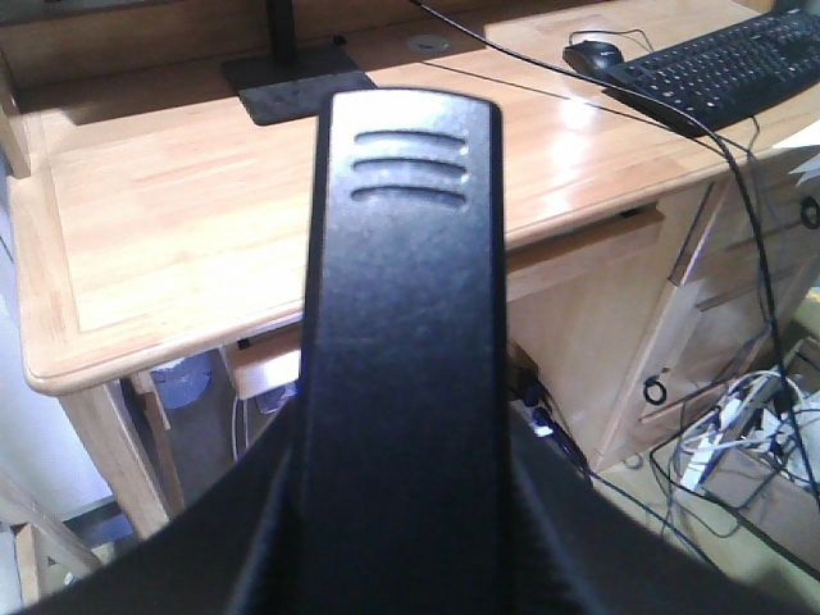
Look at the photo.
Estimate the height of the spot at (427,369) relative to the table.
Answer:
It's 0.312m up.
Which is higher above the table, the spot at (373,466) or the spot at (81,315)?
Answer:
It's the spot at (373,466).
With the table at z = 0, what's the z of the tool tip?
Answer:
The tips are 0.283m up.
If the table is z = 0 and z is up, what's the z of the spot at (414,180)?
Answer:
Its height is 0.327m.
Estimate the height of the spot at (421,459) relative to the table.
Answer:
It's 0.306m up.
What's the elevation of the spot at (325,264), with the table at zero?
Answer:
Its height is 0.321m.
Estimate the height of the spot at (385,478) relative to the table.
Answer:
Its height is 0.305m.
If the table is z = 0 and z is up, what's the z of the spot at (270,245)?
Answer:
It's 0.000m up.
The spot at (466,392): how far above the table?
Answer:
It's 0.310m up.
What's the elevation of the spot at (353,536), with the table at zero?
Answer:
It's 0.302m up.
